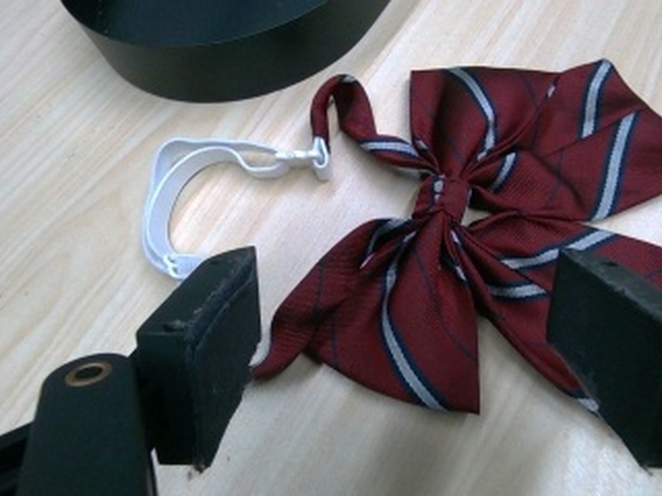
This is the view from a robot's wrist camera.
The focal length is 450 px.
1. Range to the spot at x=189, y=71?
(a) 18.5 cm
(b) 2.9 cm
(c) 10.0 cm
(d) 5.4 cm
a
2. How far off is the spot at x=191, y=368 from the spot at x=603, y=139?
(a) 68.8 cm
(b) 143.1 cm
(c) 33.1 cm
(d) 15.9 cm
d
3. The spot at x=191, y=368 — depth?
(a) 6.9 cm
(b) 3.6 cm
a
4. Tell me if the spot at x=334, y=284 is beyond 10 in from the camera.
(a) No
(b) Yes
a
